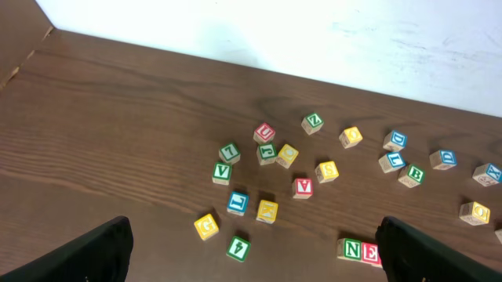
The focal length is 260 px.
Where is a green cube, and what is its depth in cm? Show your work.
Location: (239, 248)
Opposite edges: (234, 259), (243, 239)
Span in the image = sqrt((243 - 234)**2 + (259 - 239)**2) = 22 px
Real span ~ 3.2 cm
Distance = focal length * real span / span in the image = 260 * 3.2 / 22 = 37.8 cm
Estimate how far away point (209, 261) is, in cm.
41.5
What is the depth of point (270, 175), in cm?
48.9
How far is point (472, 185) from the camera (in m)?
0.516
